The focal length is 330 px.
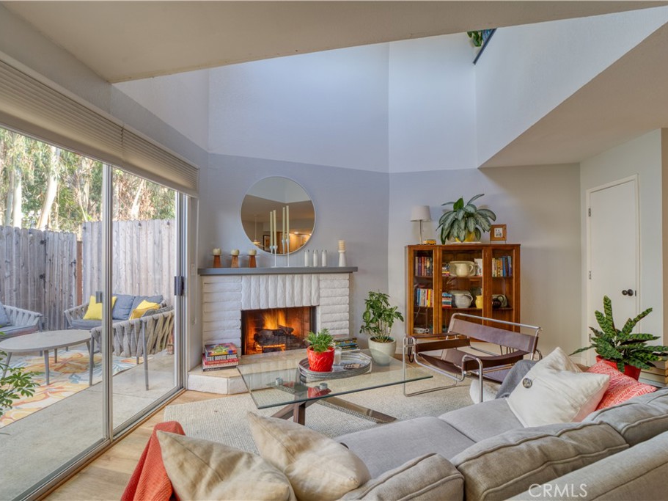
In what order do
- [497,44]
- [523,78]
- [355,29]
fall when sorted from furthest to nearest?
1. [497,44]
2. [523,78]
3. [355,29]

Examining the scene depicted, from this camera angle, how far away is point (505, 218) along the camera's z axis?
4.03 meters

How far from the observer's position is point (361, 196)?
4.14m

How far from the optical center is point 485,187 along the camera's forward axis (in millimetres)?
4068

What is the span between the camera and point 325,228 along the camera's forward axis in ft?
13.0

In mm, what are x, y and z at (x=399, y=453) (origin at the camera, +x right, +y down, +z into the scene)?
(259, 811, 1324)

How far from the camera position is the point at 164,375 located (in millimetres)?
2855

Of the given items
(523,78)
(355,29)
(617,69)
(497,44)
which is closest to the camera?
(355,29)

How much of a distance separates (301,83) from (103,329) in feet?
10.8

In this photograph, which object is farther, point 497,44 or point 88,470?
point 497,44

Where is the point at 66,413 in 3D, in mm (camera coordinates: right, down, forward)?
(-1547, 939, 1853)

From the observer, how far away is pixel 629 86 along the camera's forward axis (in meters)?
2.23

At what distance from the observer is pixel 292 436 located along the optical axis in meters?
0.87

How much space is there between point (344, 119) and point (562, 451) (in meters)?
3.93

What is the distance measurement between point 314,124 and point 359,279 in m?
1.97

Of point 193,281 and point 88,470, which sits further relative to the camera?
point 193,281

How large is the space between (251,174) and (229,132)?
0.50 meters

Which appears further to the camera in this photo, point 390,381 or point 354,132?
point 354,132

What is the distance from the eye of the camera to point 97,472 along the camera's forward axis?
1.82m

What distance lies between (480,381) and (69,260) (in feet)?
8.52

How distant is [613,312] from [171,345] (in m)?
4.35

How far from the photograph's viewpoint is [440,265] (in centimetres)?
380

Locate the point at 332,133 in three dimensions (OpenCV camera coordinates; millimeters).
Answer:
(-24, -1444, 4052)
